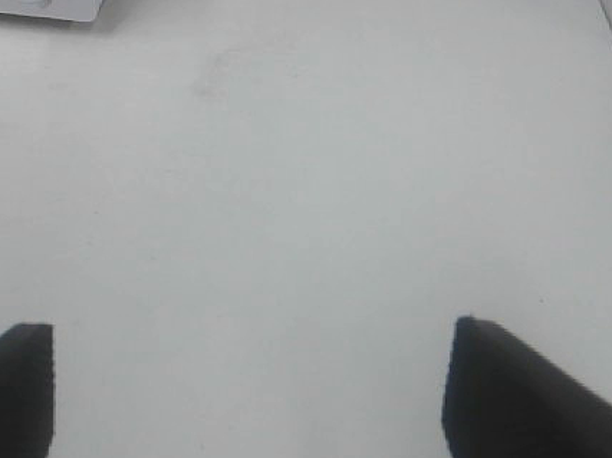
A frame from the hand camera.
| viewer distance to the spot at (319,158) (cm) | 46.4 |
| the spot at (201,170) distance to camera (cm) | 44.5 |
| camera range to the spot at (65,293) (cm) | 38.4 |
| camera range to the spot at (394,300) (cm) | 41.0 |
